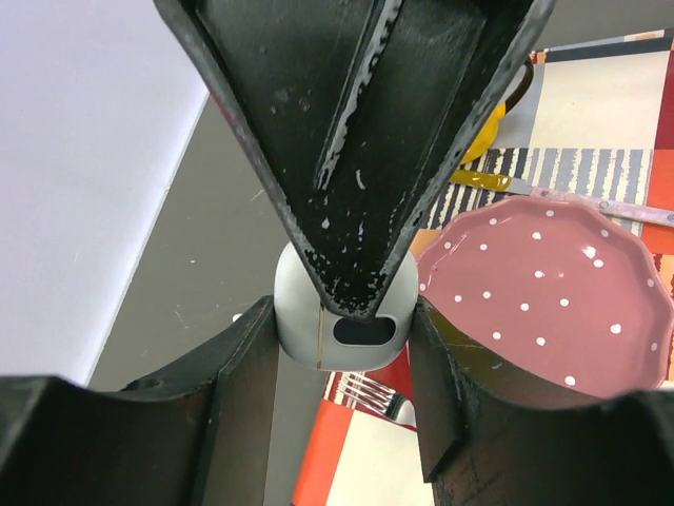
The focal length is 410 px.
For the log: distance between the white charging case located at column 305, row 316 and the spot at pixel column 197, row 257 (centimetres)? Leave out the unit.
48.1
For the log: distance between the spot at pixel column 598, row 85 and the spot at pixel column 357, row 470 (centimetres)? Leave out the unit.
41.1
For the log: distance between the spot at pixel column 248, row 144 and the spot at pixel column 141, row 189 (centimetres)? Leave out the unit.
65.4
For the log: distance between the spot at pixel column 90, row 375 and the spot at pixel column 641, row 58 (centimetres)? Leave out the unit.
76.0
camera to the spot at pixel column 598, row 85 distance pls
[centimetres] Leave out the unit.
37.6
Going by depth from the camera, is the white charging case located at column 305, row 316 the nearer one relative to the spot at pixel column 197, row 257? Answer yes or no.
yes
